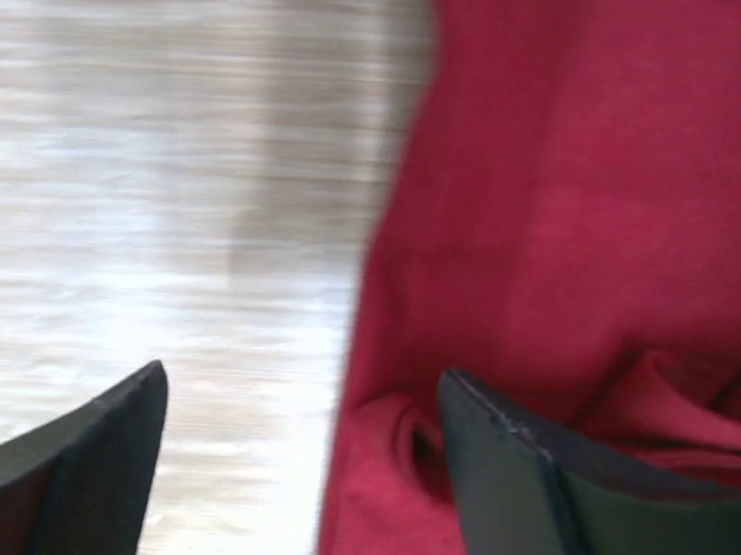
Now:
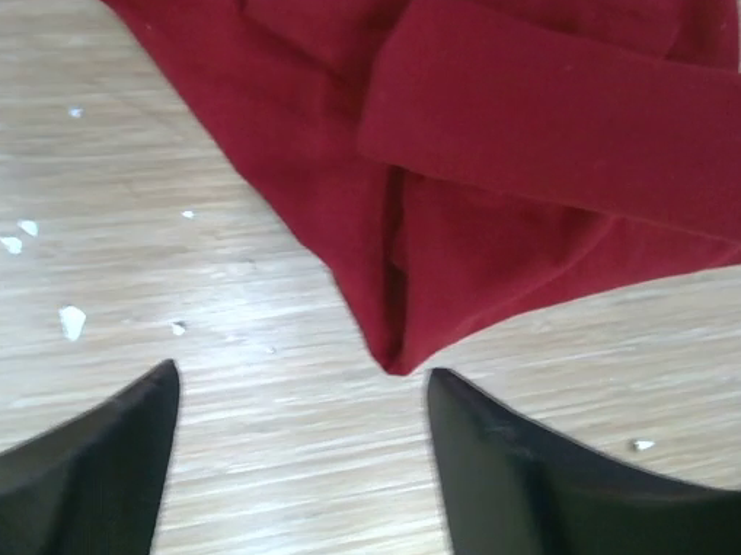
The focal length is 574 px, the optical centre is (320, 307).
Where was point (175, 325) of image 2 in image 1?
out of view
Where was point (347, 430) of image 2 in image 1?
out of view
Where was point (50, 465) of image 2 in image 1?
on the gripper
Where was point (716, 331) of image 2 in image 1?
out of view
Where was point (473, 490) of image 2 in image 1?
on the gripper
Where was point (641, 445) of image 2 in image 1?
out of view
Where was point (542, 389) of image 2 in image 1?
out of view
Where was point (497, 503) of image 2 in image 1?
on the gripper
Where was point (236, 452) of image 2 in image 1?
out of view
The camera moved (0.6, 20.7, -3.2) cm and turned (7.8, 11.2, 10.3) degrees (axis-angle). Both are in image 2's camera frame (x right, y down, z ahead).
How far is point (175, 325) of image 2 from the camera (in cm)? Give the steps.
In image 1: out of view, so can't triangulate
Estimated depth ≈ 26.7 cm
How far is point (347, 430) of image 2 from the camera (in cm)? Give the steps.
In image 1: out of view, so can't triangulate
Estimated depth ≈ 30.8 cm
